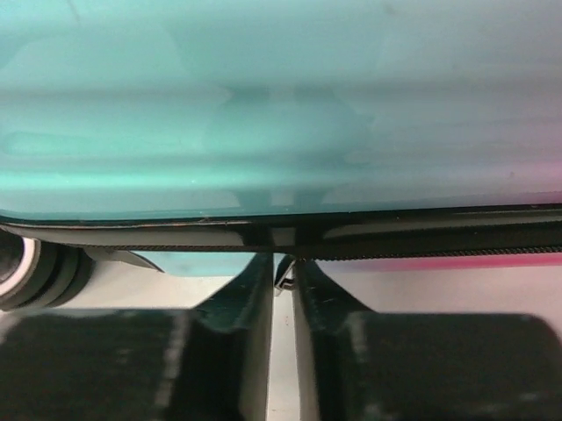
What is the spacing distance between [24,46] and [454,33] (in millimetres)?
87

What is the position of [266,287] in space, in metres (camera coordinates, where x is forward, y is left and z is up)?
(0.115, 0.005, -0.026)

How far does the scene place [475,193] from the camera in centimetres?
9.6

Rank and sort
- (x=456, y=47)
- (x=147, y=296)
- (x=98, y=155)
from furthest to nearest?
(x=147, y=296) → (x=98, y=155) → (x=456, y=47)

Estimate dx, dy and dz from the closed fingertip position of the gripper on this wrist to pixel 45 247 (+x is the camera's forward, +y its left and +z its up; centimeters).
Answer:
(3.7, 13.0, -0.4)

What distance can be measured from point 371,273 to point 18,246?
0.206m

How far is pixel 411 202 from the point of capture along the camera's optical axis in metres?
0.099

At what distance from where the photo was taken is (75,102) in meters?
0.080

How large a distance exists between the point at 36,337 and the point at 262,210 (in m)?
0.074

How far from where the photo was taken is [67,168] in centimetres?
9.4

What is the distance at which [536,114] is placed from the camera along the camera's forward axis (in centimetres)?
7.7

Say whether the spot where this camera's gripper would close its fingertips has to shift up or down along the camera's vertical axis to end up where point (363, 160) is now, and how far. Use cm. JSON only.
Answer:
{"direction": "up", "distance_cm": 3.0}

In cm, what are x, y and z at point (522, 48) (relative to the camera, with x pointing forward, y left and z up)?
(6.6, -4.7, 3.2)

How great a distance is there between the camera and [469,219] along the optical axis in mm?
101

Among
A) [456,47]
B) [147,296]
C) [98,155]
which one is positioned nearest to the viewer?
[456,47]

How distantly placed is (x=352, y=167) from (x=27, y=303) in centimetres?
20.4

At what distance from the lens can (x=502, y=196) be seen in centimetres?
9.7

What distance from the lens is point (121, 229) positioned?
10.8 cm

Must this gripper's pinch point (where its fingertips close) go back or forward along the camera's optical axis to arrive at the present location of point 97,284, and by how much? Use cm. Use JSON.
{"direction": "forward", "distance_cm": 6.5}

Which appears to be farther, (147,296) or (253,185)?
(147,296)

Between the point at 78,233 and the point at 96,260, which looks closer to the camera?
the point at 78,233

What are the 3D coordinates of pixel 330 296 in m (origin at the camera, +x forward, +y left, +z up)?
(0.088, -0.012, -0.022)

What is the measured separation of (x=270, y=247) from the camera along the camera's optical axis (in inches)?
4.45

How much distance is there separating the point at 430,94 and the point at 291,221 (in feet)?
0.169

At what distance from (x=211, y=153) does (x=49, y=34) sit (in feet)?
0.133

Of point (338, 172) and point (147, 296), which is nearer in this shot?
point (338, 172)

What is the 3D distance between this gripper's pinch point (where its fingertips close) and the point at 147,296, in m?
0.110
